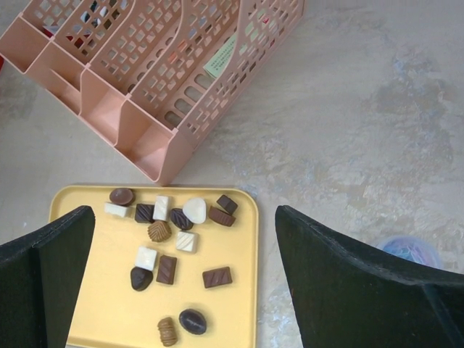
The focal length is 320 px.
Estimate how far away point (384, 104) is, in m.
0.397
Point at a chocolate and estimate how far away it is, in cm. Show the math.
Pixel: (216, 277)
Endpoints: (203, 280), (230, 274)
Apparent span = √((230 - 203)² + (280 - 274)²) = 28 px
True span ≈ 3.5 cm
Depth = focal length × true span / apparent span = 320 × 3.5 / 28 = 40.0 cm
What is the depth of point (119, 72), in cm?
46.6
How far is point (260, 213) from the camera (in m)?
0.410
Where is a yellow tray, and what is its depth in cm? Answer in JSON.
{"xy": [120, 313], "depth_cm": 42.8}
